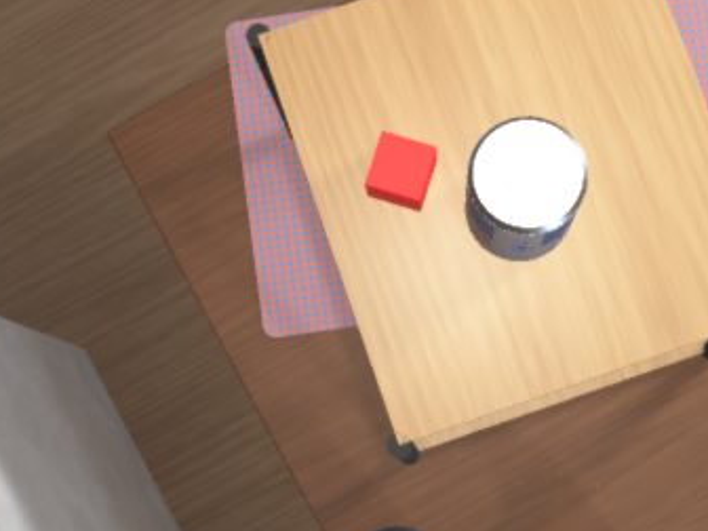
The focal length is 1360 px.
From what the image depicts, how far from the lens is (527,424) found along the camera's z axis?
3.885ft

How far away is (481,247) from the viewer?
937 mm

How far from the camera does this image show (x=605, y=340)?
3.023 ft

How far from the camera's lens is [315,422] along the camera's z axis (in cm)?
119.7

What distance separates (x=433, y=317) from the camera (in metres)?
0.932

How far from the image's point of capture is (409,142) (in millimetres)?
913

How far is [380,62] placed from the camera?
3.161 ft
